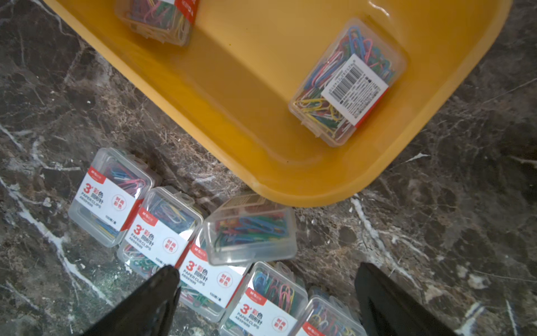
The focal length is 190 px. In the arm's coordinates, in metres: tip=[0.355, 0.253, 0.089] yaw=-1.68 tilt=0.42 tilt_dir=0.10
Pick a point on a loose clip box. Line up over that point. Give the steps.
Loose clip box: at (251, 229)
Where the gripper would land: (270, 263)
Offset right in the picture ≈ -0.011 m
Offset up in the picture ≈ 0.016 m
Picture right, in the arm's axes = (cos(yaw), sin(yaw)) = (cos(-1.68), sin(-1.68)) = (-0.109, -0.994)
Picture up, in the arm's axes = (-sin(yaw), cos(yaw)) = (0.994, -0.109)
Move = offset right × picture right + offset up × picture up = -0.011 × (-0.109, -0.994) + 0.016 × (0.994, -0.109) = (0.017, 0.009) m
Goal = tip + move = (0.355, 0.253) + (0.017, 0.009) = (0.372, 0.262) m
Length of the move = √(0.017² + 0.009²) = 0.019 m
Lined up before moving (within 0.02 m)? 0.019 < 0.02, so yes
